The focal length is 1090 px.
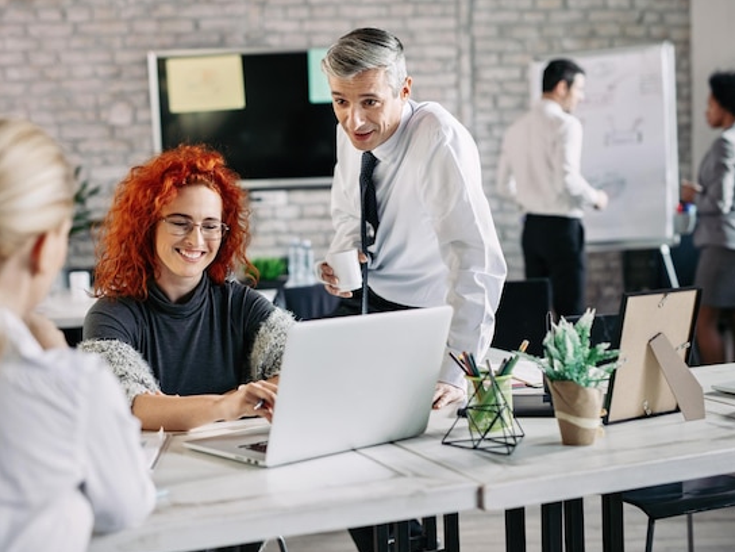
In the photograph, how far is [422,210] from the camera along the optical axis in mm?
2655

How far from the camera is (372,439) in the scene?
1.85 m

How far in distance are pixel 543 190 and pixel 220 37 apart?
86.4 inches

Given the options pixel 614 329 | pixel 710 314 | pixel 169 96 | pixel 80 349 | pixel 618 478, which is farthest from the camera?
pixel 169 96

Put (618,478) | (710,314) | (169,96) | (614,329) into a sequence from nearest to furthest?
1. (618,478)
2. (614,329)
3. (710,314)
4. (169,96)

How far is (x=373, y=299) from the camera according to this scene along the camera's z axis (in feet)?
9.22

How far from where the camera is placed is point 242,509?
1.51 metres

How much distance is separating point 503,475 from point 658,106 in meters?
4.75

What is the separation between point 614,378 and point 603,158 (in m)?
4.41

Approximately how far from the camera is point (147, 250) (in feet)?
7.53

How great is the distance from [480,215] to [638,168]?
3918 millimetres

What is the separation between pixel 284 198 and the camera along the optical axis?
6543mm

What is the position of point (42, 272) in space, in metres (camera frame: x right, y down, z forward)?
(-0.40, 0.00, 1.35)

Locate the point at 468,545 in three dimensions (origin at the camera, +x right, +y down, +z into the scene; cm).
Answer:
(33, 87, 354)

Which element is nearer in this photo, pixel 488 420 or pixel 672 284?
pixel 488 420

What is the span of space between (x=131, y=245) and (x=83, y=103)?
14.3 feet

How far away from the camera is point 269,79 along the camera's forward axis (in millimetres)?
6430

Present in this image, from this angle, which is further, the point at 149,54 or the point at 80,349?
the point at 149,54

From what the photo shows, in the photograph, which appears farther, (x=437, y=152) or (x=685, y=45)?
(x=685, y=45)

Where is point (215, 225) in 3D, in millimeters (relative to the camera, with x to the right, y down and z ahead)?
(-325, -108, 2334)

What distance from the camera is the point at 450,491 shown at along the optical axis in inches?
62.7

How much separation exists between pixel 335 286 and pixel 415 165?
34 cm

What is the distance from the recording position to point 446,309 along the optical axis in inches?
72.2
